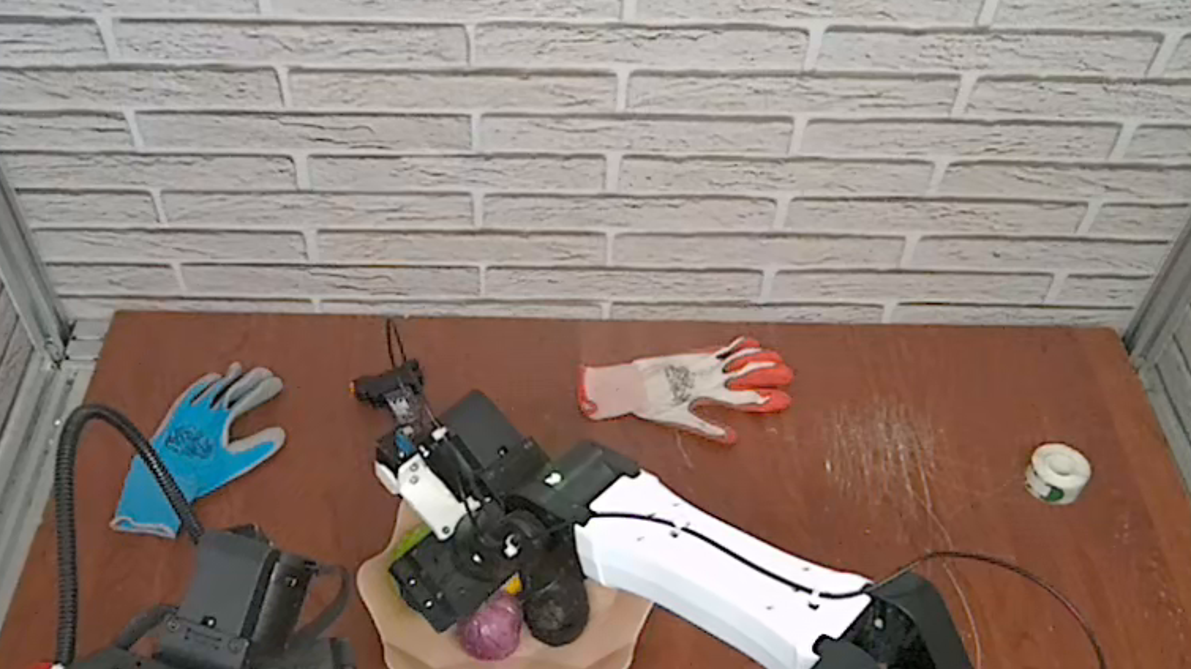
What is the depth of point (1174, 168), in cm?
113.5
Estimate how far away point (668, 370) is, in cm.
120.5
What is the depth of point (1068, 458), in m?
1.118
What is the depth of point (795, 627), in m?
0.618
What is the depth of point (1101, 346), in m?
1.263
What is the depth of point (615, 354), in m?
1.239
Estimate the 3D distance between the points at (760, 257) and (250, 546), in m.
0.762
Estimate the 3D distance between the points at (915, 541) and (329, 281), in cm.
66.1
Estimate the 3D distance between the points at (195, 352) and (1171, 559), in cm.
100.0
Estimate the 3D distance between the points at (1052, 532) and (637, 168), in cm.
53.5
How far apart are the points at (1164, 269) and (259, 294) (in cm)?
96.8
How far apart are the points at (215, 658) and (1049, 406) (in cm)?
93.1
